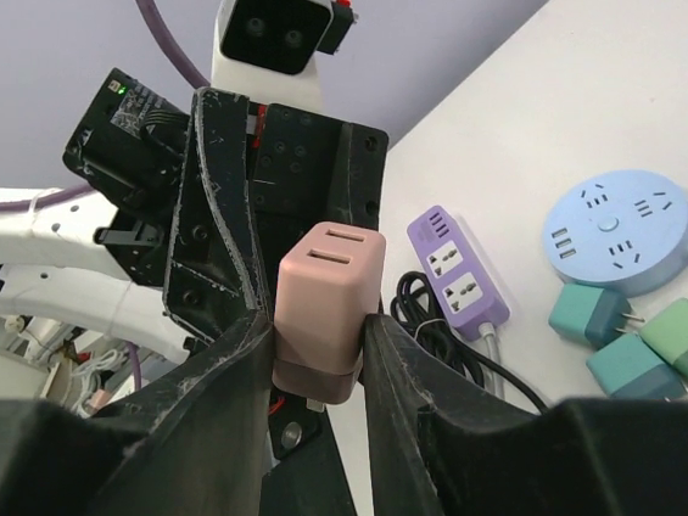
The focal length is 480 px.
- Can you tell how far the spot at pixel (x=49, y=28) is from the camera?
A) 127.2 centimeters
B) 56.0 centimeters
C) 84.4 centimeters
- B)
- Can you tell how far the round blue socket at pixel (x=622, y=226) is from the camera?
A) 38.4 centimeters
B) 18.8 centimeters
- A)
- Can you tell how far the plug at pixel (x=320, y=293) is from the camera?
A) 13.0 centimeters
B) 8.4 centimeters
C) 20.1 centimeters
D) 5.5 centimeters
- A)
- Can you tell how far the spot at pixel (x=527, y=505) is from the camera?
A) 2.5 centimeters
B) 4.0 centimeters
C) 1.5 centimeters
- B)
